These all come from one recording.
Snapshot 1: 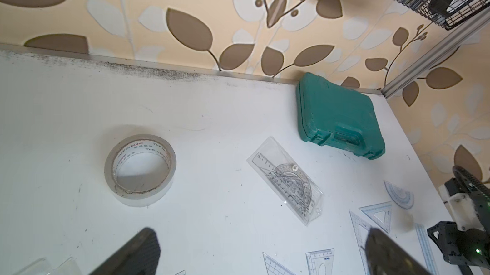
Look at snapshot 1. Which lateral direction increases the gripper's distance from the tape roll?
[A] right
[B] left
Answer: A
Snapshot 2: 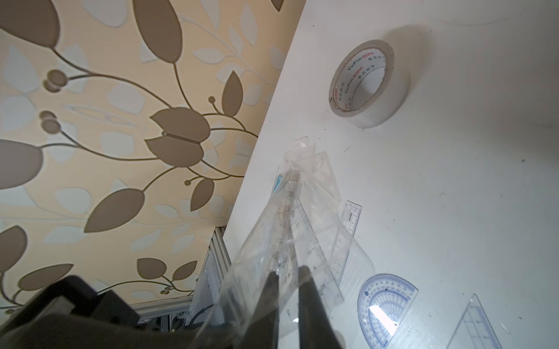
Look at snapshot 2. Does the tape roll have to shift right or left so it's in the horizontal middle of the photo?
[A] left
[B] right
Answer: A
